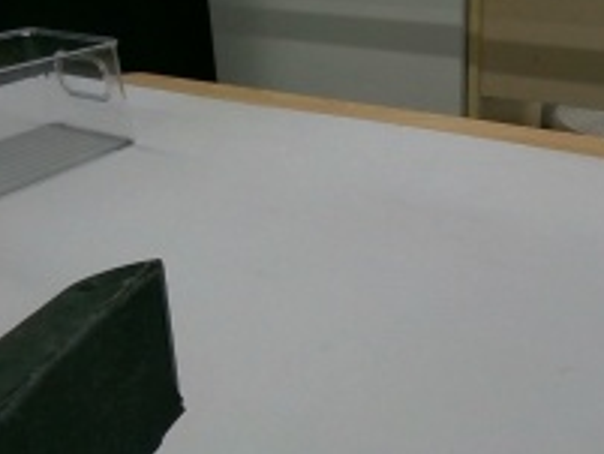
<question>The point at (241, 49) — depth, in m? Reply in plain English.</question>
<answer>From where the picture was taken, the point at (241, 49) is about 1.890 m away.</answer>
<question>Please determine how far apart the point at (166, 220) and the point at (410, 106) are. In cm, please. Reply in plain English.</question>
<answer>The actual distance between the point at (166, 220) and the point at (410, 106) is close to 134.3 cm.</answer>
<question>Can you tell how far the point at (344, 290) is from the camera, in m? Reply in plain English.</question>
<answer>The range from the camera to the point at (344, 290) is 0.303 m.</answer>
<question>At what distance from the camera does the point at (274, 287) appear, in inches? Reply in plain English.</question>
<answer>The camera is separated from the point at (274, 287) by 12.3 in.</answer>
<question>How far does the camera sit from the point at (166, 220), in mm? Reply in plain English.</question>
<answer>The point at (166, 220) has a depth from the camera of 387 mm.</answer>
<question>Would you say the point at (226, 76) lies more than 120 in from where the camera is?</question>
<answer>No.</answer>
